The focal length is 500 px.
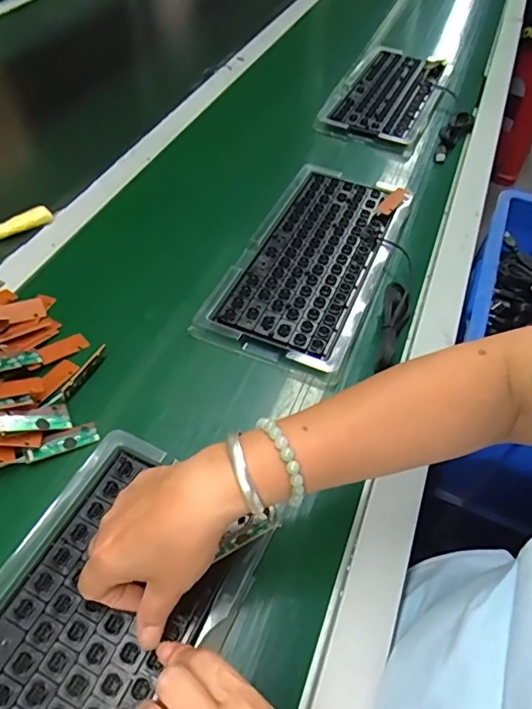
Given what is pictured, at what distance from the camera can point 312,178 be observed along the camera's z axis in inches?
26.59

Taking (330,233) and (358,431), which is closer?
(358,431)

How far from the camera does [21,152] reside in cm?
180.9

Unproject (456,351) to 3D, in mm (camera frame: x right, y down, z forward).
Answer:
(125, -2, 325)

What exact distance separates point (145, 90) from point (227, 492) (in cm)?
181.6

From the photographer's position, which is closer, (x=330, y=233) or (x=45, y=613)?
(x=45, y=613)

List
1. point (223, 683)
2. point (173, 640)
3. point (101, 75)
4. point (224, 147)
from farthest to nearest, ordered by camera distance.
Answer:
point (101, 75) > point (224, 147) > point (173, 640) > point (223, 683)

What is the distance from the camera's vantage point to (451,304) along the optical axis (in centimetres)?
53.2

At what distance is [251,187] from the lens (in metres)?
1.251

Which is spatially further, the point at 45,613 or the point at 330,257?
the point at 330,257

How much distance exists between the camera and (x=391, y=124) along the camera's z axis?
30.72 inches

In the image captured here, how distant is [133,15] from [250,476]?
5.547 feet

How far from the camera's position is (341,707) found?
1.041 feet

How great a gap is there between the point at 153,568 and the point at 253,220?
3.679 ft

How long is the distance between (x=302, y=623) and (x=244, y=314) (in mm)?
304

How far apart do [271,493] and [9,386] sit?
0.873 feet

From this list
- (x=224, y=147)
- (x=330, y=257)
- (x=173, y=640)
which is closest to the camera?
(x=173, y=640)

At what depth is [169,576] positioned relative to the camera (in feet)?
0.948

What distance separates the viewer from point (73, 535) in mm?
364

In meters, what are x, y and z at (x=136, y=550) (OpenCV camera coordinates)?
(-0.075, 0.113, 0.285)

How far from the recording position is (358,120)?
0.788 metres

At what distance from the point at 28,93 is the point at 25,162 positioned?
0.271 metres

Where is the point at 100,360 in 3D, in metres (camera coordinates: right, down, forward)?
(-0.157, 0.006, 0.472)
